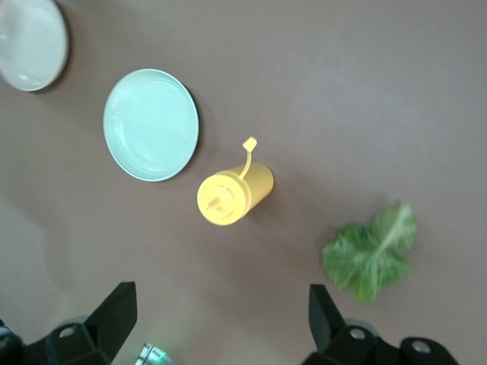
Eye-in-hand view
The real width of the leaf located at 364,262 is roughly 106 mm.
The depth of the yellow squeeze bottle is 343 mm.
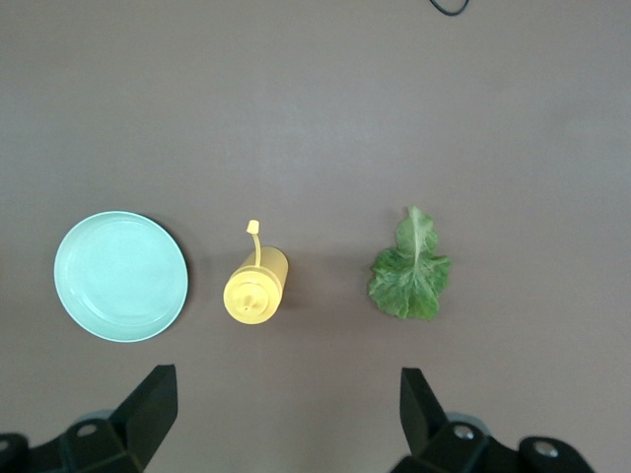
The real width of the blue plate is roughly 196 mm.
The depth of the leaf is 569 mm.
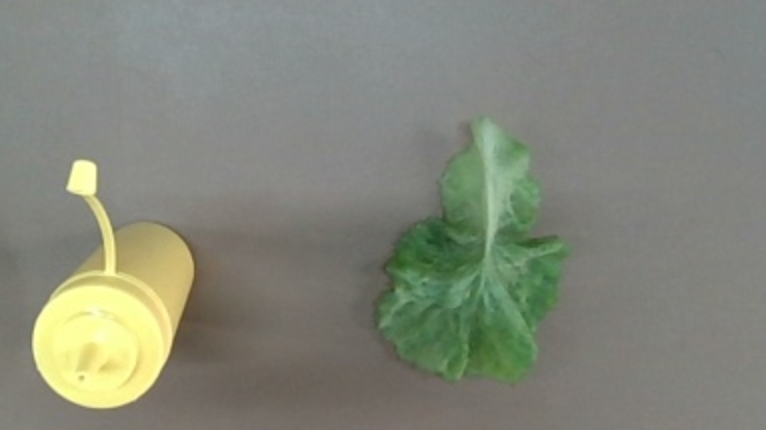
The depth of the yellow squeeze bottle is 351 mm.
